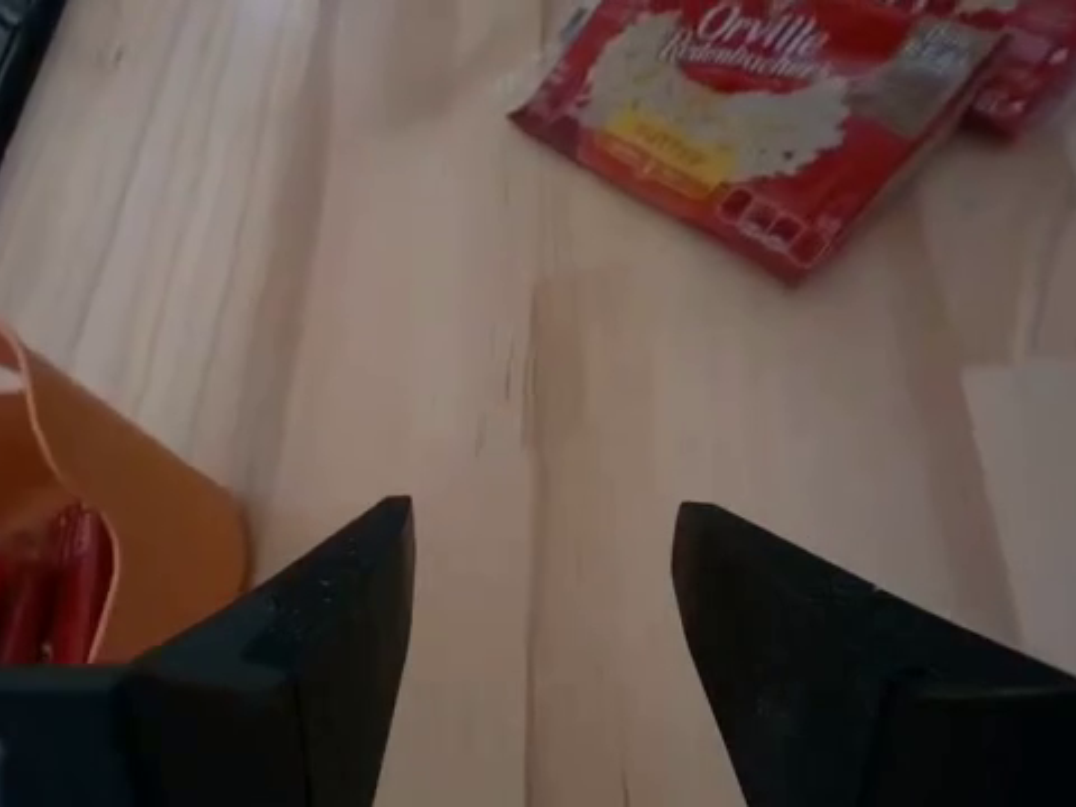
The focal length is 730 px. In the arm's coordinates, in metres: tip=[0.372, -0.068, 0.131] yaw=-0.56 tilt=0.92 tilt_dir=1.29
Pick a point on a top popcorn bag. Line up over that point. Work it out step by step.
Top popcorn bag: at (749, 108)
Where the gripper would land: (673, 677)
Error right in the image: about 0.058 m
Error up in the image: about 0.194 m
Image right, in the arm's axes = (cos(yaw), sin(yaw)) = (cos(-0.56), sin(-0.56)) = (0.847, -0.531)
Image up, in the arm's axes = (-sin(yaw), cos(yaw)) = (0.531, 0.847)
Move = error right * image right + error up * image up = 0.058 * (0.847, -0.531) + 0.194 * (0.531, 0.847) = (0.152, 0.134) m
Target = tip + move = (0.372, -0.068) + (0.152, 0.134) = (0.524, 0.066) m
Length of the move = sqrt(0.152^2 + 0.134^2) = 0.203 m
Lined up before moving (within 0.02 m)? 0.203 >= 0.02, so no
